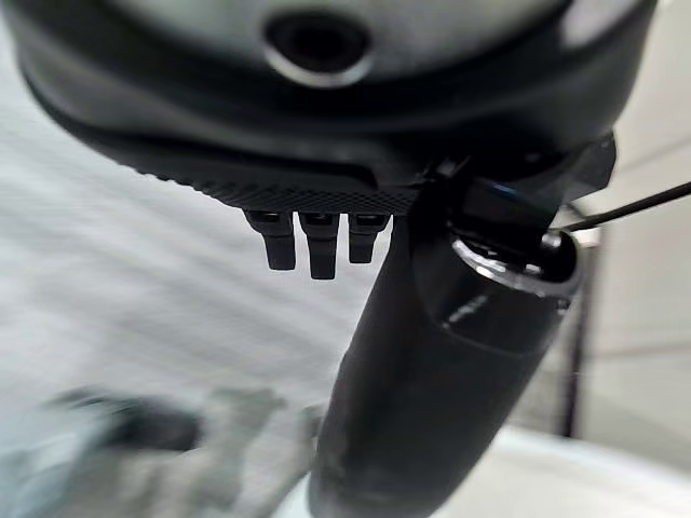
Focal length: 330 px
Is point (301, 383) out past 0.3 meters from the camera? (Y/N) Y
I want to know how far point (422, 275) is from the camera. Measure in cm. Roughly 7.1 centimeters from the viewpoint.
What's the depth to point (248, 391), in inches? Roughly 21.6 inches.
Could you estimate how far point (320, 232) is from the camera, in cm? About 13.2 centimeters.
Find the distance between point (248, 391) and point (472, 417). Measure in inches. Estimated: 21.5 inches.
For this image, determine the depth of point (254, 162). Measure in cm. That's 6.1 centimeters.
